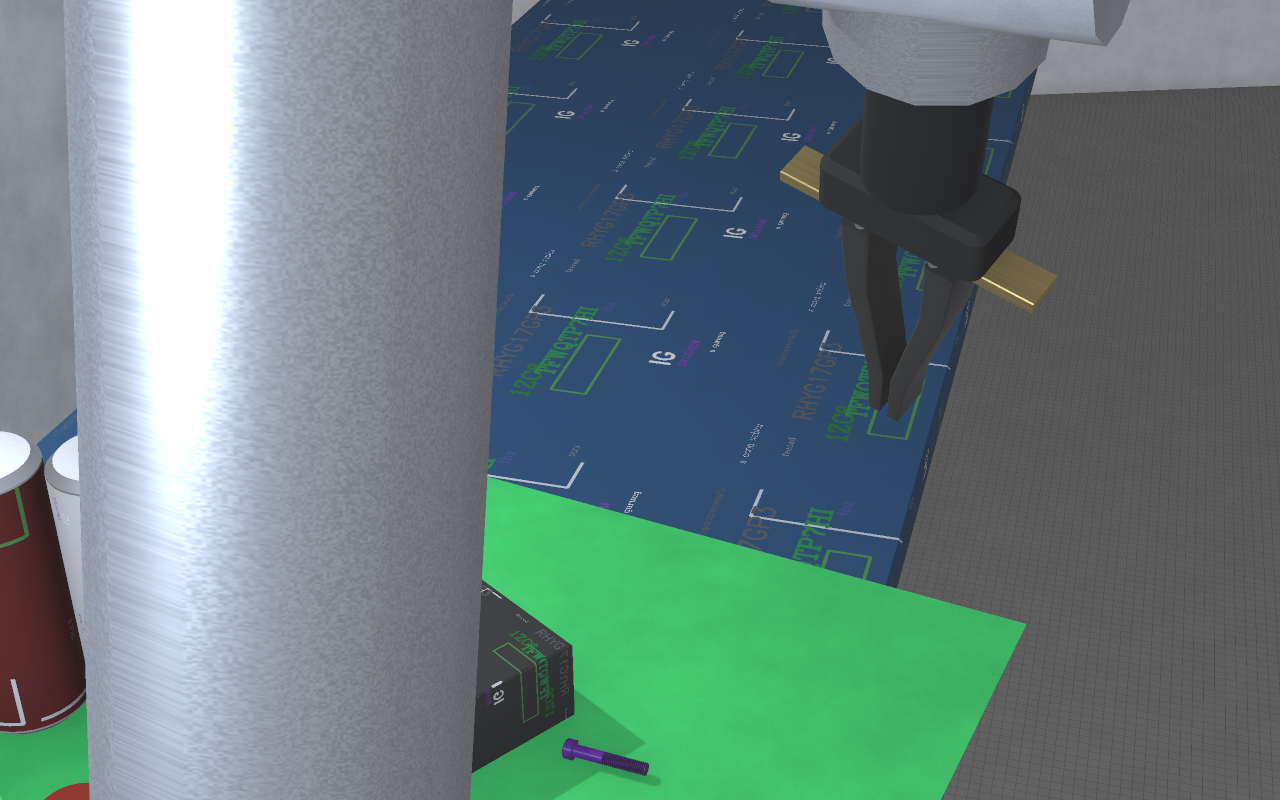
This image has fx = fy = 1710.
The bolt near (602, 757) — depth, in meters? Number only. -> 0.750
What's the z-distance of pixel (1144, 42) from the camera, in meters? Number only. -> 4.080
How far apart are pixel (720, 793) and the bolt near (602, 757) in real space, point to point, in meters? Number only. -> 0.054
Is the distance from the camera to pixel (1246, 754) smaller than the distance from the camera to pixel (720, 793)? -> no
